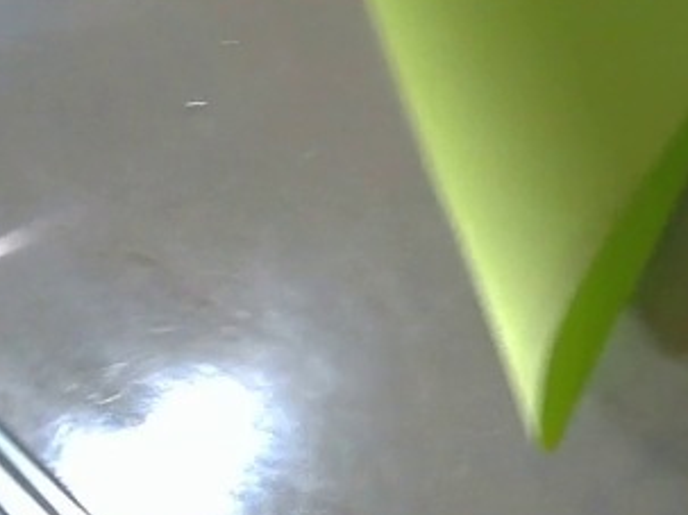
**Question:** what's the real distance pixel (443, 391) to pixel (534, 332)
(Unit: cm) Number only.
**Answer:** 2.2

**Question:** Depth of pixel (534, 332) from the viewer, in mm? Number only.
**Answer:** 100

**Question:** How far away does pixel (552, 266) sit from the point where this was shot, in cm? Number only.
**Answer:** 9.5

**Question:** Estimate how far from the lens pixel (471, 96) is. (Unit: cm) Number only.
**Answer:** 9.5

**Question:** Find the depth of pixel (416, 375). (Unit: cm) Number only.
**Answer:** 12.1

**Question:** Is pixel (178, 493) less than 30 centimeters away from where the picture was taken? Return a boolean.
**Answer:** true

